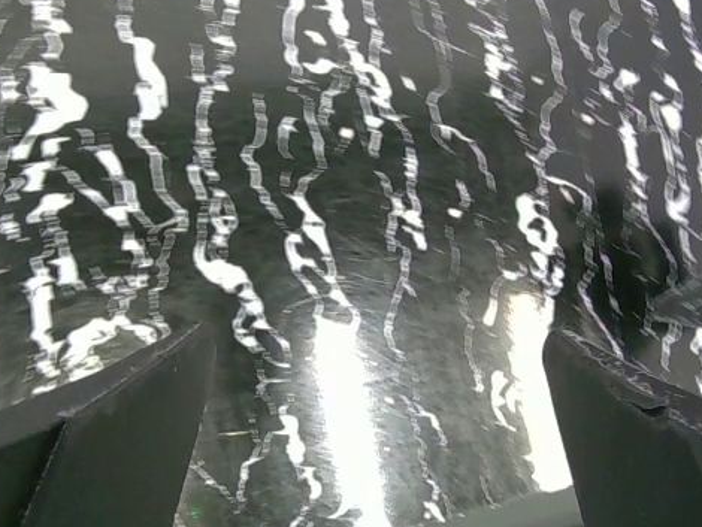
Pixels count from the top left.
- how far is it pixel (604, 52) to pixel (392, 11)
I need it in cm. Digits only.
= 17.4
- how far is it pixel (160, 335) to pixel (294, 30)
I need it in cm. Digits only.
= 21.4
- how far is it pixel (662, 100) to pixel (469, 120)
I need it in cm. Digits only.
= 17.2
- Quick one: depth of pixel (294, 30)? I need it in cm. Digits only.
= 38.9
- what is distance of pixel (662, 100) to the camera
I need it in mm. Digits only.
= 450
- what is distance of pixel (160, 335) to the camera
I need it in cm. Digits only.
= 34.3
